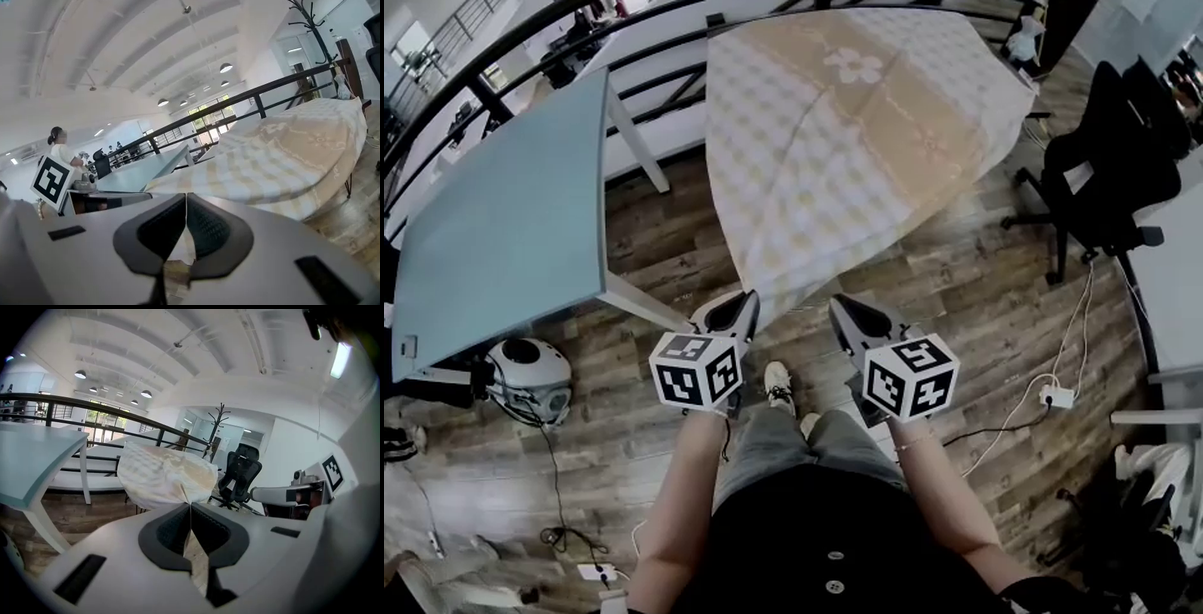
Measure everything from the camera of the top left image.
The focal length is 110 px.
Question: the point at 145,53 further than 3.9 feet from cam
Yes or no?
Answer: Yes

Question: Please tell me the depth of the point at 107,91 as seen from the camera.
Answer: ~11.9 feet

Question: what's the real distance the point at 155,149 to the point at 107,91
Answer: ~14.1 feet

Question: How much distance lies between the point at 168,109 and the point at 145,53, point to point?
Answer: ~12.2 feet

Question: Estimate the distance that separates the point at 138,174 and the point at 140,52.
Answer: ~12.9 feet

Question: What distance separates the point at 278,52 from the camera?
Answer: ~6.8 feet

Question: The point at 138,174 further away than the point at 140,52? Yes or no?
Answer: No

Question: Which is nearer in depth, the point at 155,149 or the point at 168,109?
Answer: The point at 155,149

